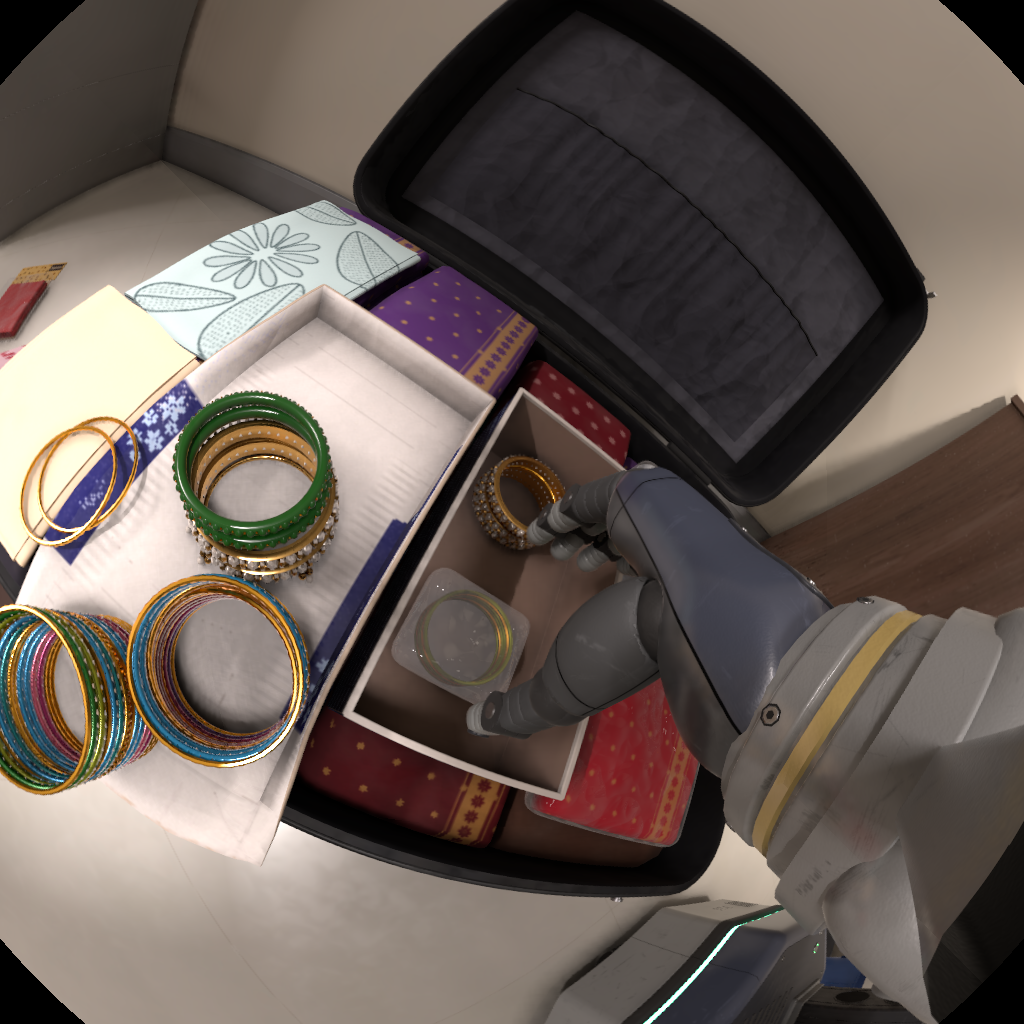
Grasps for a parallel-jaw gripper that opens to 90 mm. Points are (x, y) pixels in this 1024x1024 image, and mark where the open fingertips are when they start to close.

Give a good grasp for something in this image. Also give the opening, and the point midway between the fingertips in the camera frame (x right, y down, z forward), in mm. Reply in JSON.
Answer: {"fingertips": [[217, 779], [246, 569]], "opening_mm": 86, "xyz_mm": [-108, 61, 117]}

